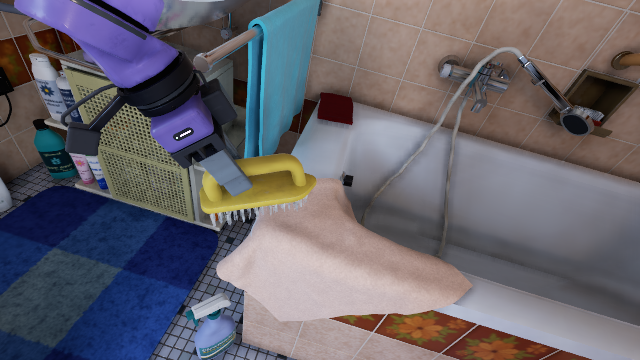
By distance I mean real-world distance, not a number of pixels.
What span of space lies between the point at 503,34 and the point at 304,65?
0.570 metres

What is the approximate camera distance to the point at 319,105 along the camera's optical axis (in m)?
0.926

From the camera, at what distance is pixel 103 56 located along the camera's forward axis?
0.220 m

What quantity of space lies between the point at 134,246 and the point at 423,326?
942 millimetres

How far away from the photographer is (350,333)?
676 millimetres

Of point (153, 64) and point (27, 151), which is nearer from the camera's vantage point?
point (153, 64)

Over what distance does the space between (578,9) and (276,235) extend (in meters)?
0.945

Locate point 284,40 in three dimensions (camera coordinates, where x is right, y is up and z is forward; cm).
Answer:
(-7.5, 29.6, 62.0)

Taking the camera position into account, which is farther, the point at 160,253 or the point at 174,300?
the point at 160,253

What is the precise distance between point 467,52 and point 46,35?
1.478 m

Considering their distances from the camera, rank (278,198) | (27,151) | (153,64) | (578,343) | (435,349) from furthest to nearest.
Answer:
1. (27,151)
2. (435,349)
3. (578,343)
4. (278,198)
5. (153,64)

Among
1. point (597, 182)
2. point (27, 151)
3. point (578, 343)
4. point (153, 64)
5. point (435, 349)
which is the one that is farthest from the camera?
point (27, 151)

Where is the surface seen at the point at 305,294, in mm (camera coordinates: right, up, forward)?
(-28, -225, 575)

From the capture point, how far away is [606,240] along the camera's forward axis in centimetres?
105.0

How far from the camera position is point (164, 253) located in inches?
39.57

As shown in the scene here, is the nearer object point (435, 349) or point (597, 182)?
point (435, 349)

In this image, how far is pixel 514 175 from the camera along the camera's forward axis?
987 millimetres

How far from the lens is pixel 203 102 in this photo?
286 millimetres

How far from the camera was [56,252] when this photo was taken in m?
0.937

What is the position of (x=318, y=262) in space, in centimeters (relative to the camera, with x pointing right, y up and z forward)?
(-0.3, -14.4, 51.1)

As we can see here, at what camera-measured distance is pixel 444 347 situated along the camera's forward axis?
0.623 m

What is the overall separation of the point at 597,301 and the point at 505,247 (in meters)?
0.357

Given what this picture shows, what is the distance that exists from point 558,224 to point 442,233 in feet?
1.311
